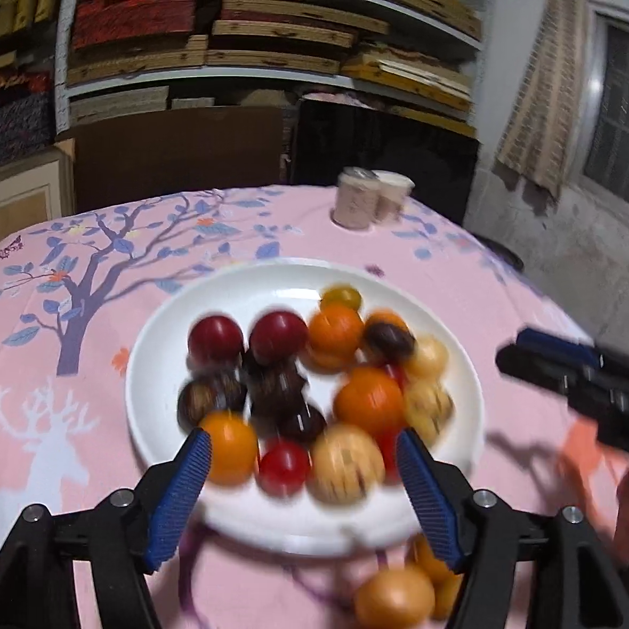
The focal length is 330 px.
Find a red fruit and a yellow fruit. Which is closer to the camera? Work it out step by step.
Red fruit: at (278, 335), depth ≈ 19.8 cm
Yellow fruit: at (395, 596), depth ≈ 12.4 cm
Depths: 12.4 < 19.8
Closer to the camera: yellow fruit
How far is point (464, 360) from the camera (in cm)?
24.5
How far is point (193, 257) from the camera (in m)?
0.372
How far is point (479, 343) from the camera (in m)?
0.314
